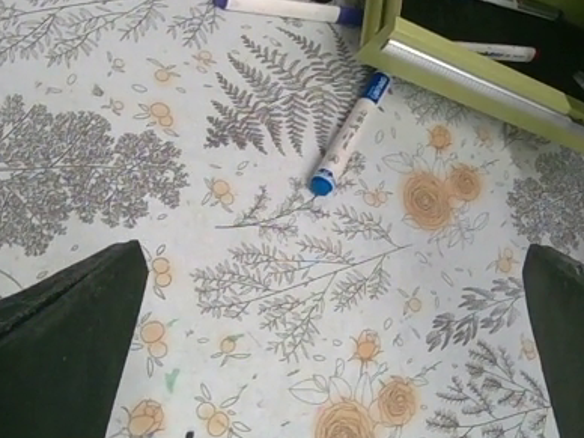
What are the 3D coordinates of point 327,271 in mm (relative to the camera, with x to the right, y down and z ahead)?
(23, 33, 413)

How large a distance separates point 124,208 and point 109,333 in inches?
9.80

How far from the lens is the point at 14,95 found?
1.200ft

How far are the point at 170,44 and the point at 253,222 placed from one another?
0.126m

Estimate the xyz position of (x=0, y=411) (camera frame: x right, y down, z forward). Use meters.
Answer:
(-0.039, 0.026, 0.093)

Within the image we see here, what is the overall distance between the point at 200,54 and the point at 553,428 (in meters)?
0.352

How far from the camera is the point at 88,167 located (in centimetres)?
37.0

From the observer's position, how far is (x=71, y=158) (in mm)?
368

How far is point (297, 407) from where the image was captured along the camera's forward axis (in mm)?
380

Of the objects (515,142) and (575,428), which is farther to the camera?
(515,142)

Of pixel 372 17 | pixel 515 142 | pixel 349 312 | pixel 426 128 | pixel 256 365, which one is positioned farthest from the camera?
pixel 515 142

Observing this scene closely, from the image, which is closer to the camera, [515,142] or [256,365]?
[256,365]

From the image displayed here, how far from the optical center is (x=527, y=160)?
0.517 m

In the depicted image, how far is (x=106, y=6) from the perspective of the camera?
40.3cm

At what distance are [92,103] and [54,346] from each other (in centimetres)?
29.7

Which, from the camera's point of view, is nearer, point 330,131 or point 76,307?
point 76,307

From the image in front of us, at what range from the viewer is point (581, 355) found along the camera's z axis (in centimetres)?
11.3

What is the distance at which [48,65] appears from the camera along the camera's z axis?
1.241ft

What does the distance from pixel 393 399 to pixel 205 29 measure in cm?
26.8

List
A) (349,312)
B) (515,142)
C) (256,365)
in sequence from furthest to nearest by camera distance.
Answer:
(515,142) > (349,312) > (256,365)

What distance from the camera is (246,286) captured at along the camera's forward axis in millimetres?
389

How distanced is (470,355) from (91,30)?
1.059 ft

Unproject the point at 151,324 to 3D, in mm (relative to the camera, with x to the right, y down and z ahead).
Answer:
(-75, 56, 361)
